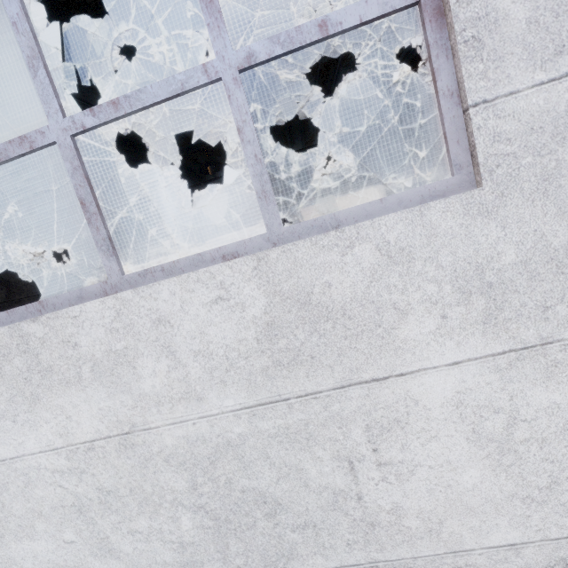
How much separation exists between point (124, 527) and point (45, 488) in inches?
26.2

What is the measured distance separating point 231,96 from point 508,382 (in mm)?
2326

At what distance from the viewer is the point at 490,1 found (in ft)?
4.53

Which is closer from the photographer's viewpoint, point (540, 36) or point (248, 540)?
point (540, 36)

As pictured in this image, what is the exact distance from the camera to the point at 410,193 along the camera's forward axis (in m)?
1.62

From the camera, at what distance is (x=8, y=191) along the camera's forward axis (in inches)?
236

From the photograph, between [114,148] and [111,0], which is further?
[114,148]

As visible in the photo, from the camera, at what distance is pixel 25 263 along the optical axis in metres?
5.94

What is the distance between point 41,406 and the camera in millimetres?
2023

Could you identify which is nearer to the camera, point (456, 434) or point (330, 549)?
point (456, 434)

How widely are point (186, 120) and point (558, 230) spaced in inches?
318

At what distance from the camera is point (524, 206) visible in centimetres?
152

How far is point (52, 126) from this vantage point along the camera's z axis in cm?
174

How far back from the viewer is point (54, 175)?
7258 millimetres

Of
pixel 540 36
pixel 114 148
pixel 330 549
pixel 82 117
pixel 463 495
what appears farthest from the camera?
pixel 114 148

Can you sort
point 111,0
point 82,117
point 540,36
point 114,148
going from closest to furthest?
point 540,36
point 82,117
point 111,0
point 114,148

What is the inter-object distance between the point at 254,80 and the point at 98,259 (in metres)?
6.17

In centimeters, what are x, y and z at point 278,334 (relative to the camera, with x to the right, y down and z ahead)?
(-4, 31, 177)

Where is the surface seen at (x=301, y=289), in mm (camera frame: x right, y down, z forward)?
(104, 35, 1708)

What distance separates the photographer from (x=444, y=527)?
1892 millimetres

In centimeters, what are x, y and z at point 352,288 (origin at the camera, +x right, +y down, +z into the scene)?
(41, 3, 168)

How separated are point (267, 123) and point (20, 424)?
9823 millimetres

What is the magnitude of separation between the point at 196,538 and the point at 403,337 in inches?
82.7
